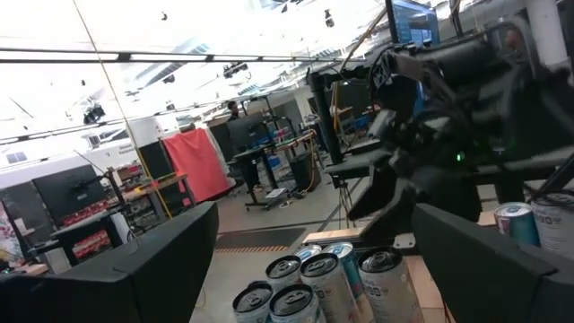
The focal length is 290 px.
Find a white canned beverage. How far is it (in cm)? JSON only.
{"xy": [282, 272], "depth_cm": 40.4}
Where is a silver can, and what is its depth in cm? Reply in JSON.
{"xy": [252, 301], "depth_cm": 35.6}
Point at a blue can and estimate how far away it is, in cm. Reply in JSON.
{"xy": [513, 213], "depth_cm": 45.6}
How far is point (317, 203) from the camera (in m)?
4.059
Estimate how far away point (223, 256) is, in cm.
338.5
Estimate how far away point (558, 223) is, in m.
0.403
